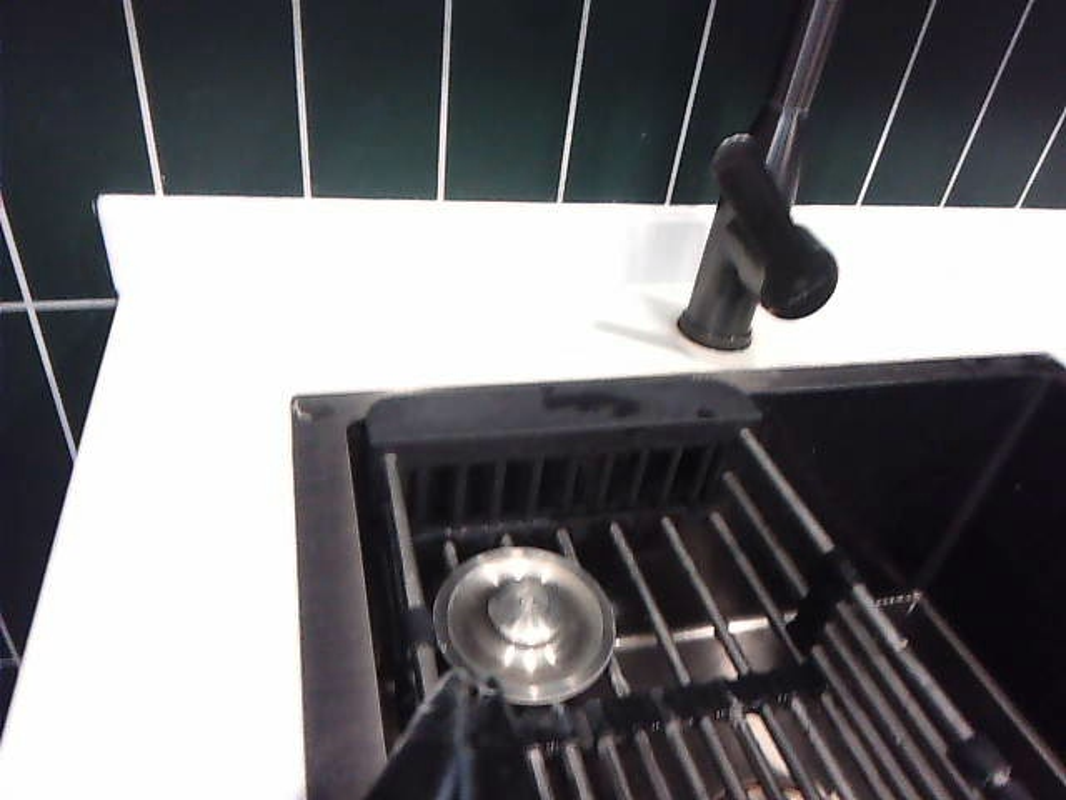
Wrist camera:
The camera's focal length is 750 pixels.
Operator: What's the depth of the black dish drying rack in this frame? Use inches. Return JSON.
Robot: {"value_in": 15.2}
